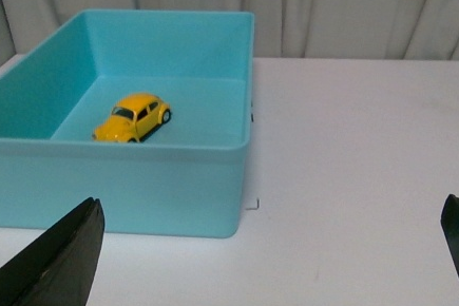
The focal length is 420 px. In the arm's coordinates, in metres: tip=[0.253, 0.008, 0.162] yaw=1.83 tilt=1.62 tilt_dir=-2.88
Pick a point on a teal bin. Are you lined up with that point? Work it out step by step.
Teal bin: at (103, 191)
Spot straight below the gripper: below the picture
Offset right in the picture ≈ -0.105 m
Offset up in the picture ≈ 0.188 m
Picture right, in the arm's axes = (cos(yaw), sin(yaw)) = (cos(1.83), sin(1.83)) = (-0.256, 0.967)
Picture up, in the arm's axes = (-sin(yaw), cos(yaw)) = (-0.967, -0.256)
Move = offset right × picture right + offset up × picture up = -0.105 × (-0.256, 0.967) + 0.188 × (-0.967, -0.256) = (-0.155, -0.150) m
Target = tip + move = (0.253, 0.008) + (-0.155, -0.150) = (0.098, -0.142) m
Distance to move = √((-0.155)² + (-0.150)²) = 0.216 m
Lined up (within 0.02 m)? 0.216 ≥ 0.02, so no
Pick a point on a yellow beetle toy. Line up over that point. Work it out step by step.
Yellow beetle toy: at (135, 117)
Spot straight below the gripper: below the picture
Offset right in the picture ≈ -0.108 m
Offset up in the picture ≈ 0.331 m
Picture right, in the arm's axes = (cos(yaw), sin(yaw)) = (cos(1.83), sin(1.83)) = (-0.256, 0.967)
Picture up, in the arm's axes = (-sin(yaw), cos(yaw)) = (-0.967, -0.256)
Move = offset right × picture right + offset up × picture up = -0.108 × (-0.256, 0.967) + 0.331 × (-0.967, -0.256) = (-0.292, -0.189) m
Target = tip + move = (0.253, 0.008) + (-0.292, -0.189) = (-0.039, -0.181) m
Distance to move = √((-0.292)² + (-0.189)²) = 0.348 m
Already lined up (within 0.02 m)? 0.348 ≥ 0.02, so no
